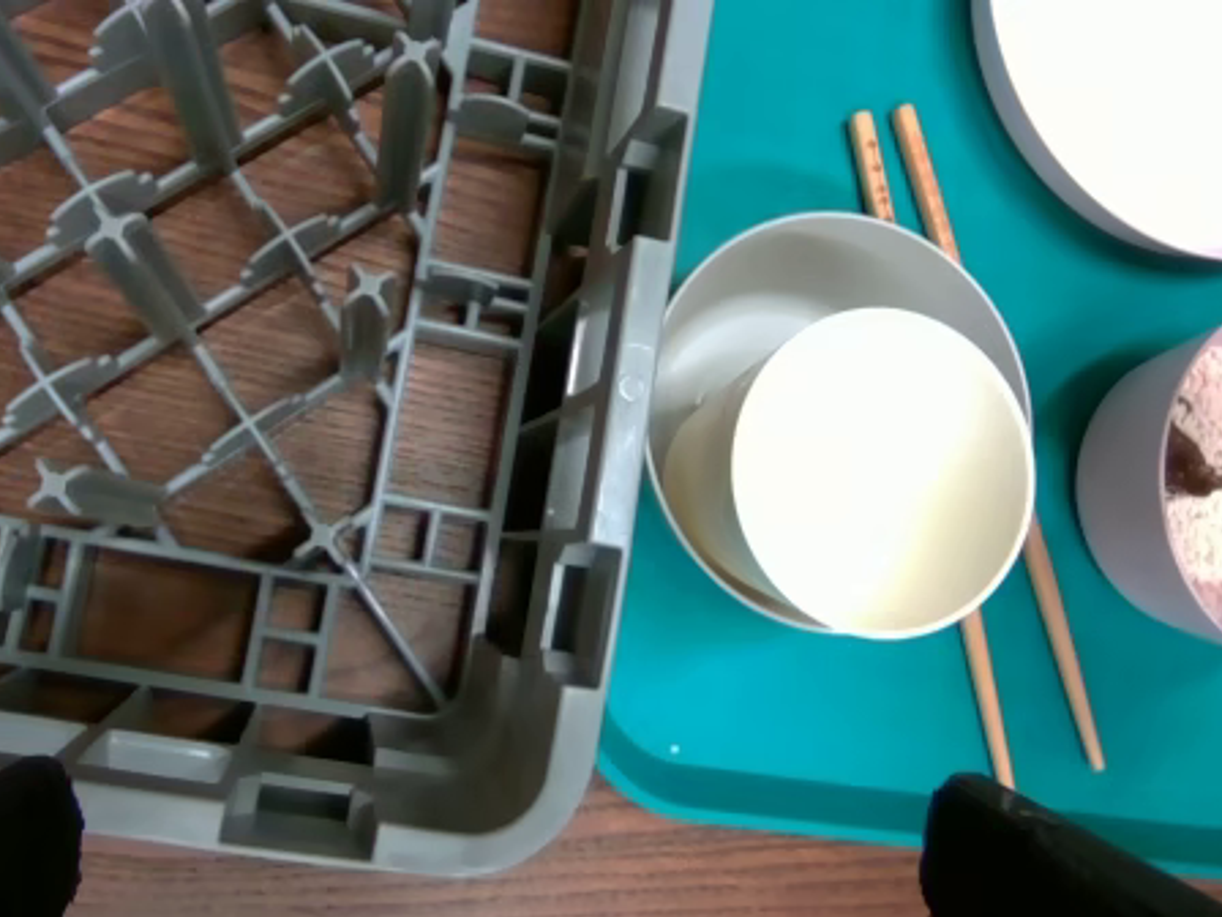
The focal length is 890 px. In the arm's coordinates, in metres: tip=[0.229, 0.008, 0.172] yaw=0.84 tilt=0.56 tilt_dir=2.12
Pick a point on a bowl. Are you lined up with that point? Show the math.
Bowl: at (819, 263)
Going straight down, the gripper lands at: (397, 649)
Gap right in the image ≈ 0.119 m
Gap up in the image ≈ 0.115 m
Image right, in the arm's axes = (cos(yaw), sin(yaw)) = (cos(0.84), sin(0.84)) = (0.667, 0.745)
Image up, in the arm's axes = (-sin(yaw), cos(yaw)) = (-0.745, 0.667)
Move = gap right × image right + gap up × image up = 0.119 × (0.667, 0.745) + 0.115 × (-0.745, 0.667) = (-0.006, 0.165) m
Target = tip + move = (0.229, 0.008) + (-0.006, 0.165) = (0.223, 0.173) m
Distance to move = √((-0.006)² + 0.165²) = 0.165 m
Lined up (within 0.02 m)? 0.165 ≥ 0.02, so no
